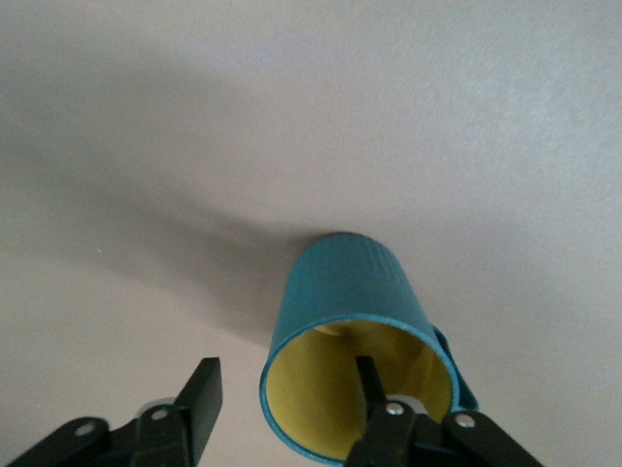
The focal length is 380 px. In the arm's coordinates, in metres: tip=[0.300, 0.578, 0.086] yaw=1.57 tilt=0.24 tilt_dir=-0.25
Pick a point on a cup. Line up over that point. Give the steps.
Cup: at (350, 282)
Going straight down, the gripper lands at: (304, 276)
Error right in the picture ~ 0.027 m
Error up in the picture ~ 0.033 m
Picture right, in the arm's axes = (cos(yaw), sin(yaw)) = (cos(1.57), sin(1.57)) = (0.001, 1.000)
Picture up, in the arm's axes = (-sin(yaw), cos(yaw)) = (-1.000, 0.001)
Move = error right * picture right + error up * picture up = 0.027 * (0.001, 1.000) + 0.033 * (-1.000, 0.001) = (-0.033, 0.027) m
Goal = tip + move = (0.300, 0.578) + (-0.033, 0.027) = (0.267, 0.605) m
Length of the move = sqrt((-0.033)**2 + 0.027**2) = 0.043 m
Lined up to begin with (within 0.02 m)? 0.043 >= 0.02, so no
